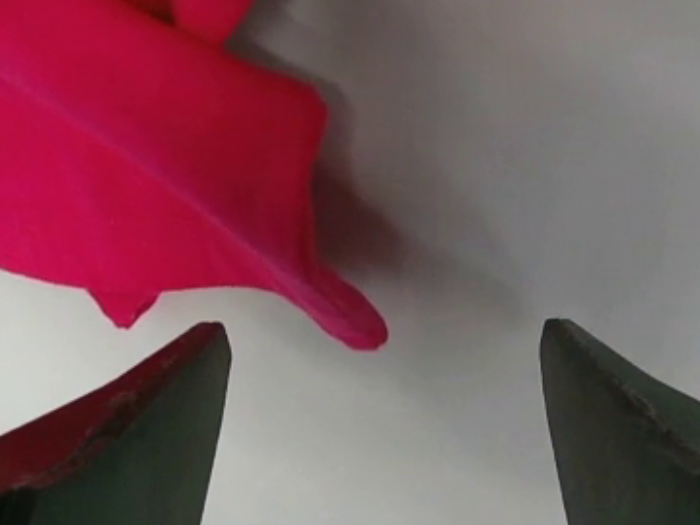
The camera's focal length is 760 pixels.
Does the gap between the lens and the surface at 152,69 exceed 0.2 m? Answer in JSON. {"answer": false}
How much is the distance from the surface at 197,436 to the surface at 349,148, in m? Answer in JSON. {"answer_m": 0.069}
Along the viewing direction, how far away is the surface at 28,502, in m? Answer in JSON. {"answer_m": 0.070}
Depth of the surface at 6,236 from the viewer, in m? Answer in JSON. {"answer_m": 0.218}
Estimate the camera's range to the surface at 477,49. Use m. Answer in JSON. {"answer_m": 0.141}
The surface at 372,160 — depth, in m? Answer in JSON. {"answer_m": 0.162}
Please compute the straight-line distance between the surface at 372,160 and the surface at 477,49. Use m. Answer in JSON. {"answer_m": 0.033}
